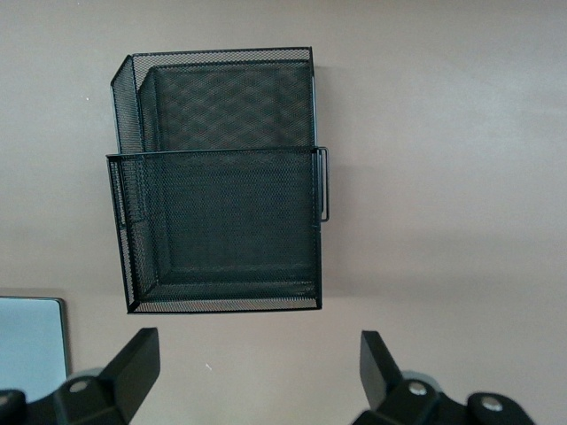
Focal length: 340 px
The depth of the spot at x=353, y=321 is 0.584 metres.
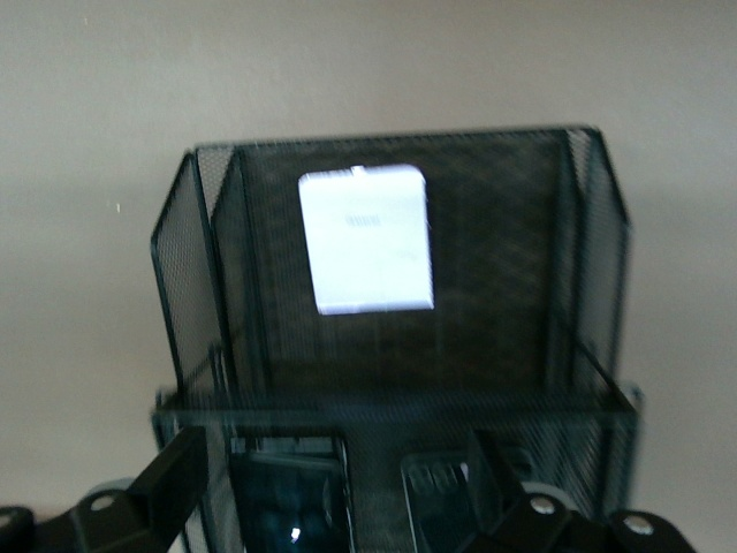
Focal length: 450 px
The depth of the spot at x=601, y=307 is 0.246 metres.
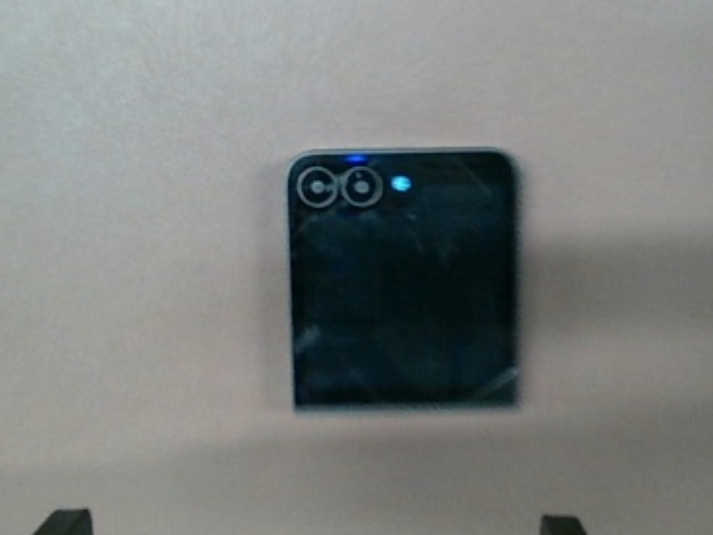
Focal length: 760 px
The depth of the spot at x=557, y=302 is 0.245 metres.
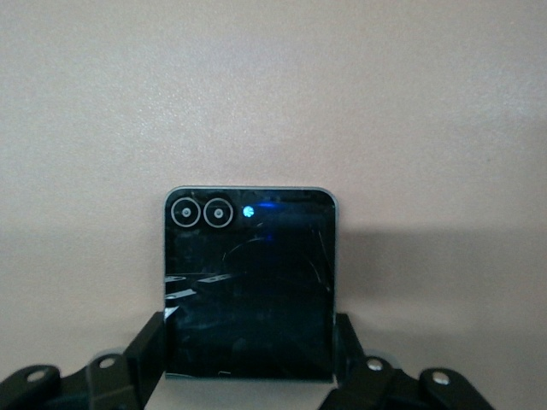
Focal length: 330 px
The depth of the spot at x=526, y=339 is 0.150 metres.
